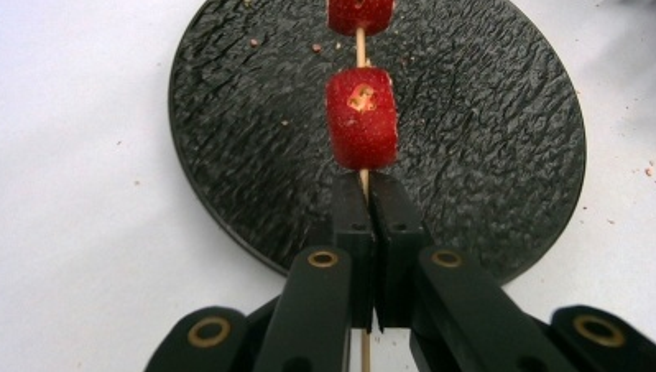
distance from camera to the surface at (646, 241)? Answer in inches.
The surface at (646, 241) lies at roughly 7.4 inches from the camera.
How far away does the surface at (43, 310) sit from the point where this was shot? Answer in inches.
The scene depth at the surface at (43, 310) is 5.6 inches.
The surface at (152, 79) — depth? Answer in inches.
From where the picture was taken, the surface at (152, 79) is about 7.4 inches away.
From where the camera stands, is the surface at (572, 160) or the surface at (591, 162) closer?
Depth-wise, of the surface at (572, 160) and the surface at (591, 162), the nearer is the surface at (572, 160).
